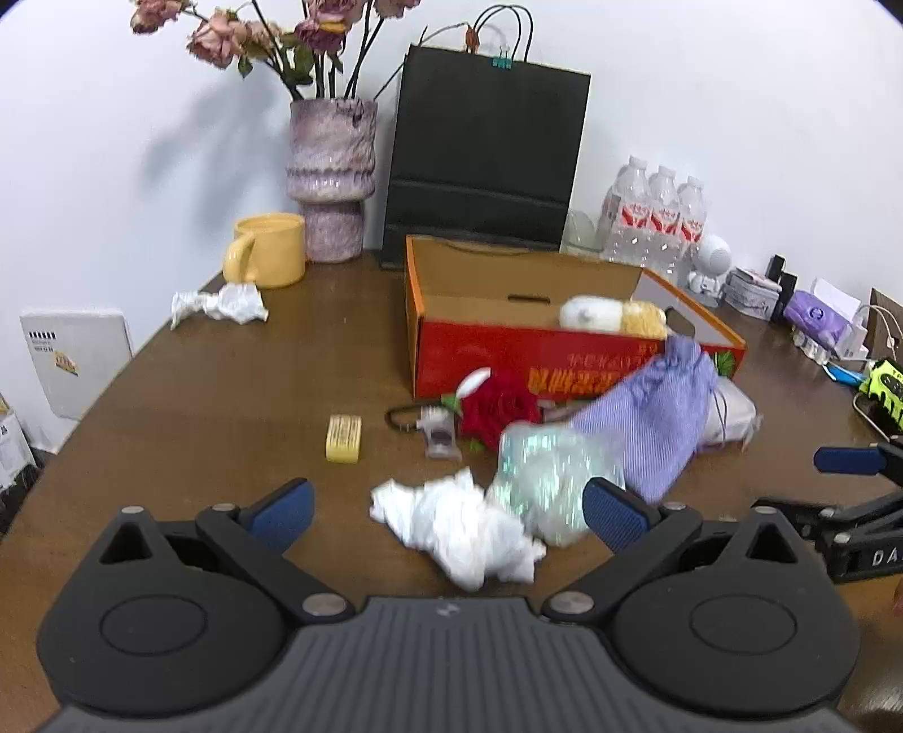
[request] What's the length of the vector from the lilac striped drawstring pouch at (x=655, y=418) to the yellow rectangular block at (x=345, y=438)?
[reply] 22.9 centimeters.
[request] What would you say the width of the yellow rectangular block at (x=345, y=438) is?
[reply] 2.3 centimeters.
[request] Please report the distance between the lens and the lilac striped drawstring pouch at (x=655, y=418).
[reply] 29.8 centimeters.
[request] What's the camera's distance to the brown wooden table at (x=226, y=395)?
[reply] 30.8 centimeters.
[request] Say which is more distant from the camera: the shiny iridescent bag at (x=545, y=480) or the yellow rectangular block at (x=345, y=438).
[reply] The yellow rectangular block.
